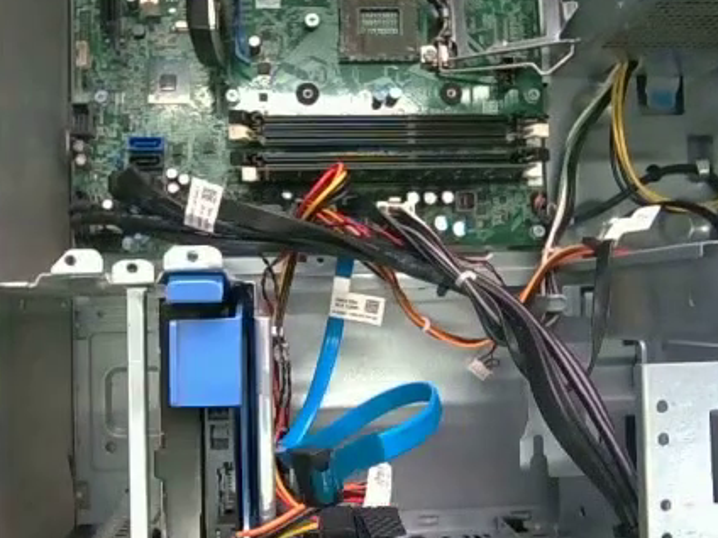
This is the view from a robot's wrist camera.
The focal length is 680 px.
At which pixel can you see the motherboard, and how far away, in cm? (336, 34), 35.1 centimeters
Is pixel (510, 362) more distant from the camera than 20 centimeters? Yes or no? Yes
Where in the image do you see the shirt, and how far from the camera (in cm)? Not in view
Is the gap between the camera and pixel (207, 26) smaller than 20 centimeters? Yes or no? No
